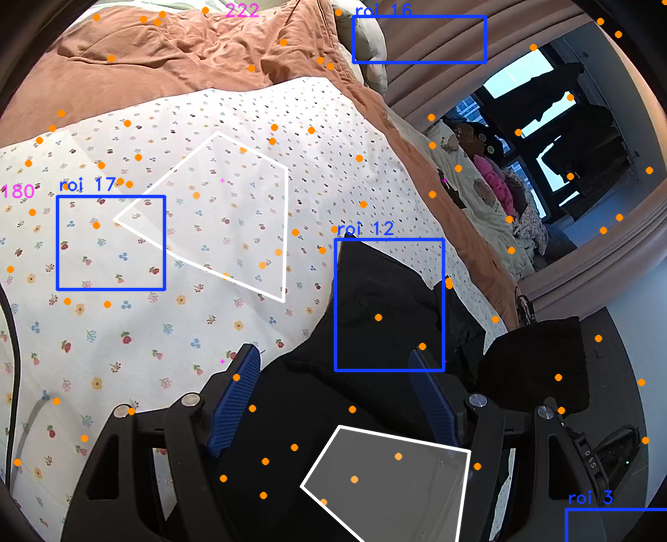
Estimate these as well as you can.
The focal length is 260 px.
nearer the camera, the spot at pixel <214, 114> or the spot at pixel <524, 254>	the spot at pixel <214, 114>
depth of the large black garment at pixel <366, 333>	24.2 centimetres
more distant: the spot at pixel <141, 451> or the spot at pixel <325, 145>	the spot at pixel <325, 145>
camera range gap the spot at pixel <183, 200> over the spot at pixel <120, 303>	7.3 centimetres
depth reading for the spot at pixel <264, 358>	17.8 centimetres
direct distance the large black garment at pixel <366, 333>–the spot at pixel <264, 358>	10.5 centimetres
